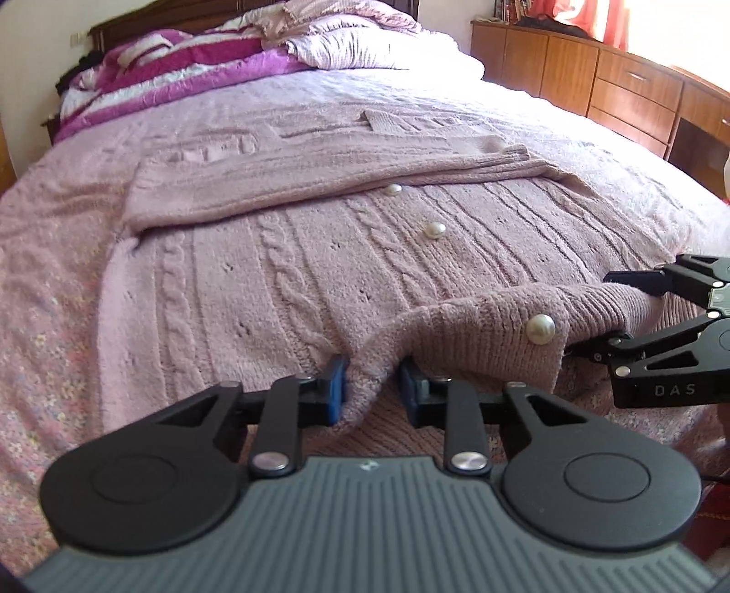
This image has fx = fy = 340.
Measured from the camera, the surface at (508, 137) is 18.3 in away.
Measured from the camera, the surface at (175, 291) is 7.1 in away.
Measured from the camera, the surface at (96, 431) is 4.4 in away.
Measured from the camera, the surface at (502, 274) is 8.1 in away.
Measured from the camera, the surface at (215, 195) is 9.9 in away.
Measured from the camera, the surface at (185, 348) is 6.1 in away.
